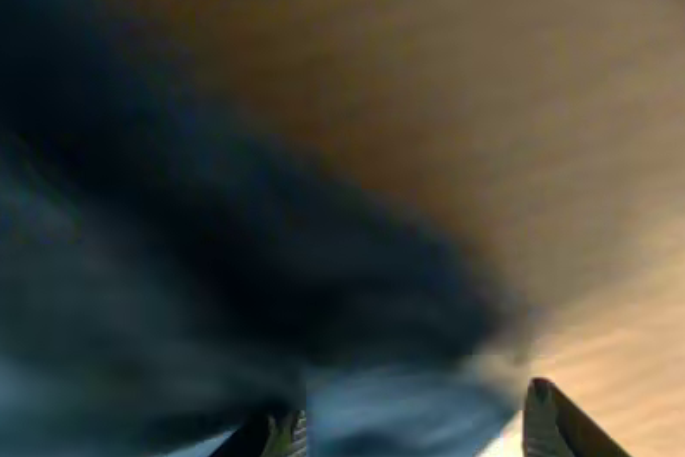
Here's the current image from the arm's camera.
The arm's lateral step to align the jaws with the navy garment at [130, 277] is 4.0 centimeters to the left.
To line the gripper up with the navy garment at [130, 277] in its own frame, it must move 3.1 centimeters up.
